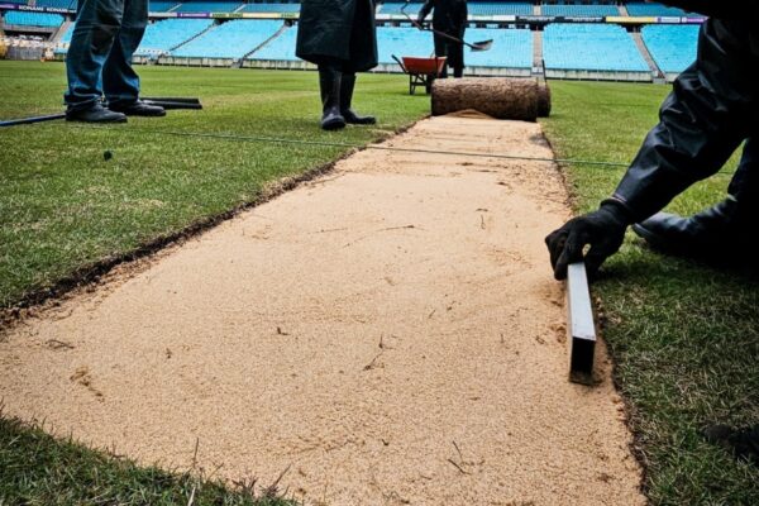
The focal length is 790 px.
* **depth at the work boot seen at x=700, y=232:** 1.75 m
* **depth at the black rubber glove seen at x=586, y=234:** 1.61 m
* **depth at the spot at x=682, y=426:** 1.27 m
